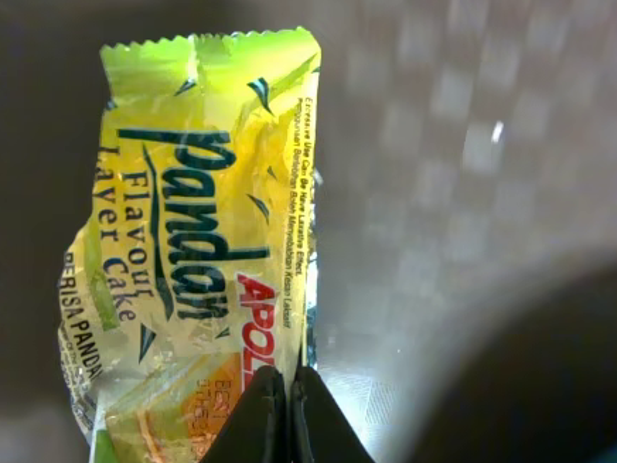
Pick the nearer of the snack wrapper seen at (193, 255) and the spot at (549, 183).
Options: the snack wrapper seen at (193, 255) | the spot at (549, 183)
the snack wrapper seen at (193, 255)
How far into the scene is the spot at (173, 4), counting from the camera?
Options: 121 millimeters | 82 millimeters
121 millimeters
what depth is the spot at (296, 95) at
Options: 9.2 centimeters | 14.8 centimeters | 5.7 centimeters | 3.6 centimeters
9.2 centimeters
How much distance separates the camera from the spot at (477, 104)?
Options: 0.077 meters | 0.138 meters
0.138 meters
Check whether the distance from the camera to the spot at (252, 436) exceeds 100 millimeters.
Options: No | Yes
No
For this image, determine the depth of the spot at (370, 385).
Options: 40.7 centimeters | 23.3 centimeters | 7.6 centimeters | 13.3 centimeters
13.3 centimeters
